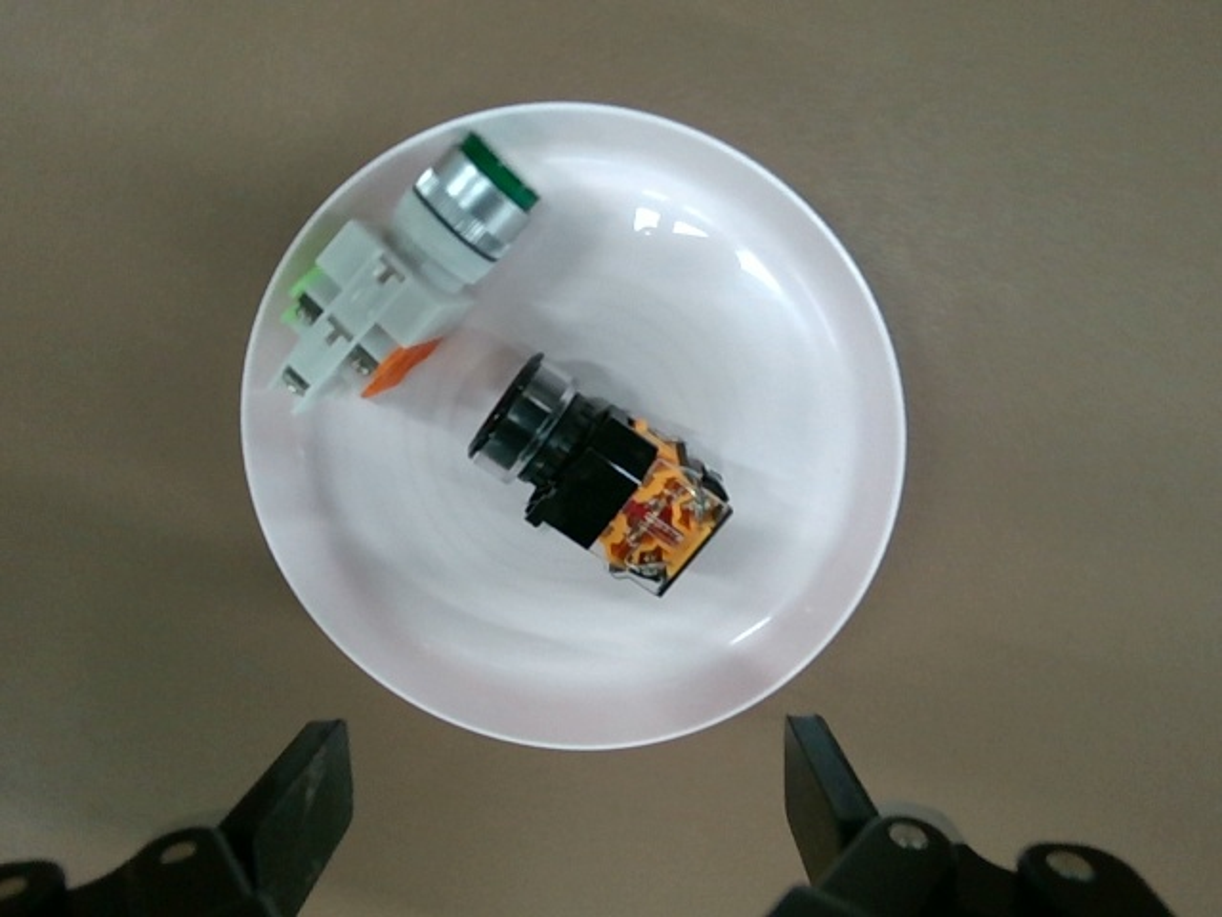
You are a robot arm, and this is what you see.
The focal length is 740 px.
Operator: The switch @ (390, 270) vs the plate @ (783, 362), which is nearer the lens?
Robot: the switch
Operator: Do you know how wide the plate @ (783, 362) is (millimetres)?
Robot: 185mm
